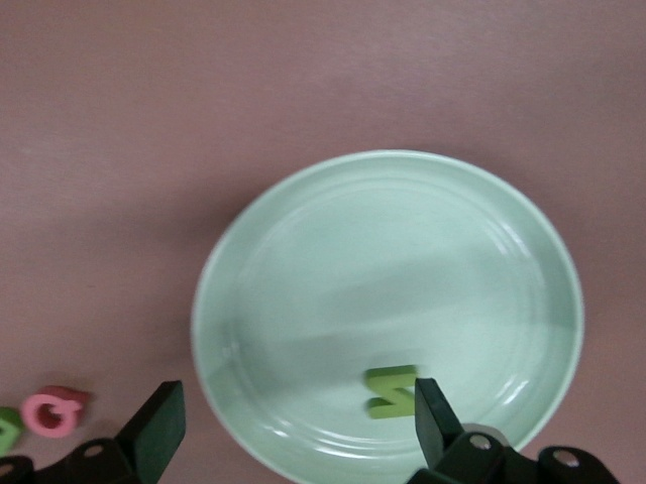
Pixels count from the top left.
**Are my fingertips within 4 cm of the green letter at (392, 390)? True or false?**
False

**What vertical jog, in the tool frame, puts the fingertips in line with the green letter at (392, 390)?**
Down 3.3 cm

